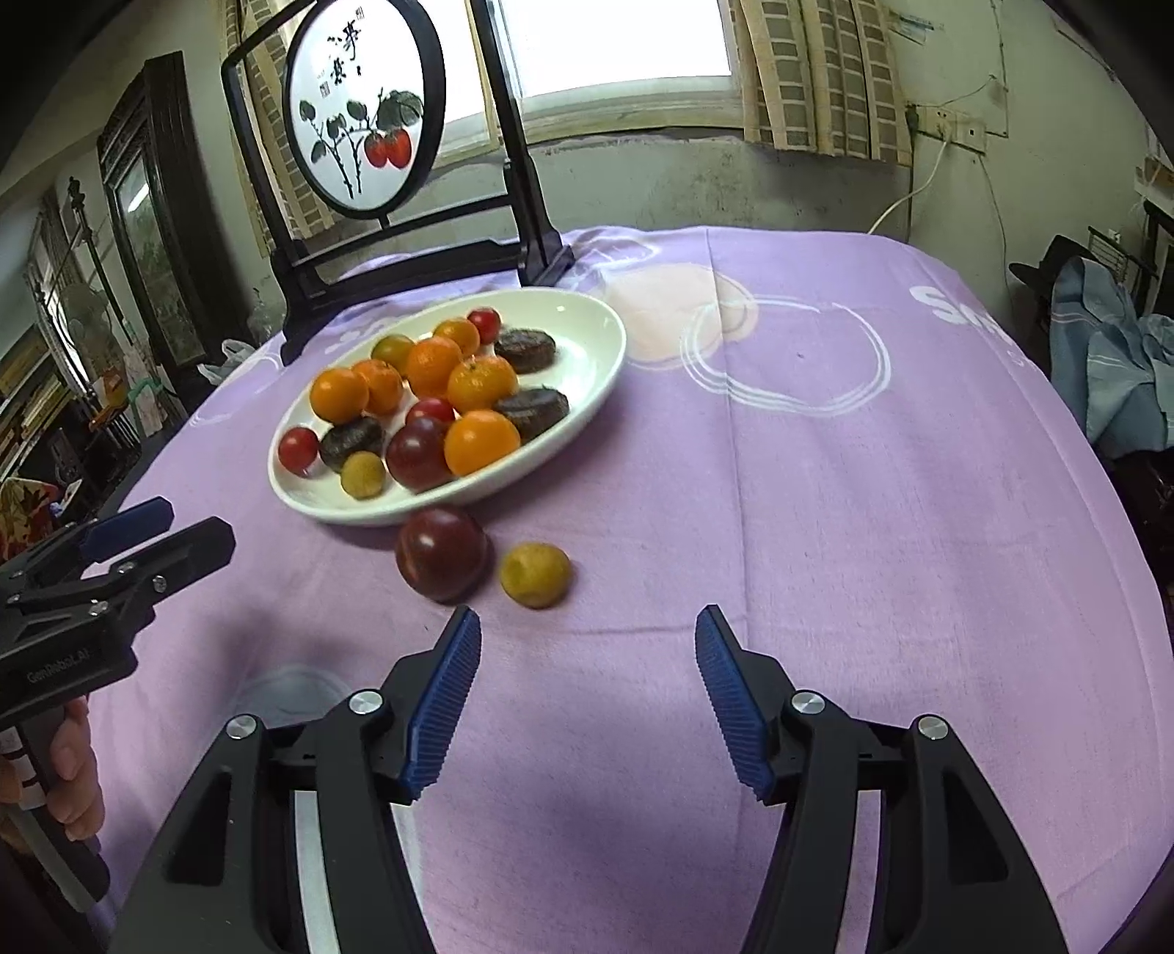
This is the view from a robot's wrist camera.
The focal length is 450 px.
I need the width of the small yellow fruit at (536,574).
Answer:
Width-wise, the small yellow fruit at (536,574) comes in at 30 mm.
Give me the depth of the plate.
Answer:
The plate is at a depth of 305 mm.
What's the range from the camera to the purple cloth?
Answer:
The camera is separated from the purple cloth by 202 mm.
